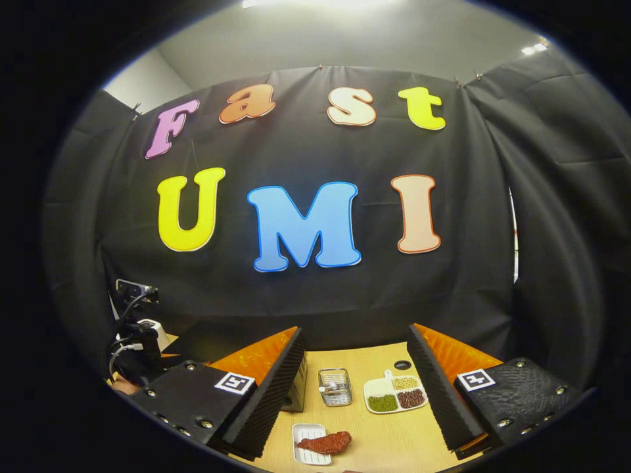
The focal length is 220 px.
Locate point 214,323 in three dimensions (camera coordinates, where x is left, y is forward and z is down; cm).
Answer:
(36.5, 61.4, 33.2)

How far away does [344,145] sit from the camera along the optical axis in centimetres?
60.5

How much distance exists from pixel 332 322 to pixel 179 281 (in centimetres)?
55.9

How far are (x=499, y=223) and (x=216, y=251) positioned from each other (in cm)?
95.5

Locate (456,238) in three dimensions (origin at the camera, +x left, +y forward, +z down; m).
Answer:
(-0.464, 0.584, 0.007)

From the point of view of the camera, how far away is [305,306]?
1.996 ft

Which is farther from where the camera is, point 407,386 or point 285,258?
point 285,258

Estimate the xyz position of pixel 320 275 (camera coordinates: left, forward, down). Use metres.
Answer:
(-0.013, 0.607, 0.130)

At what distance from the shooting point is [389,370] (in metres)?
0.450

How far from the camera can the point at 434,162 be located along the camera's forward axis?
58.9 centimetres

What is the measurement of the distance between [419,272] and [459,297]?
210 millimetres

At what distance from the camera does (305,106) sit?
61.0 cm

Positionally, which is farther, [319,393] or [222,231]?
[222,231]

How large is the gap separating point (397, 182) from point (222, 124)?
671 mm

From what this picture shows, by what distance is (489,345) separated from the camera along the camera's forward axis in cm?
47.7

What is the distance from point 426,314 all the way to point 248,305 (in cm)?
59.2

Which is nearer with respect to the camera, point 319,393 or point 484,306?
point 319,393

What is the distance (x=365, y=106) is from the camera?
605mm

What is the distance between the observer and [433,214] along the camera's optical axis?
1.943ft

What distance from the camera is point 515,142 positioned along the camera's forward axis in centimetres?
40.5

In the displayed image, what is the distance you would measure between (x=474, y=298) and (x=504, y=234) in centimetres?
28.8
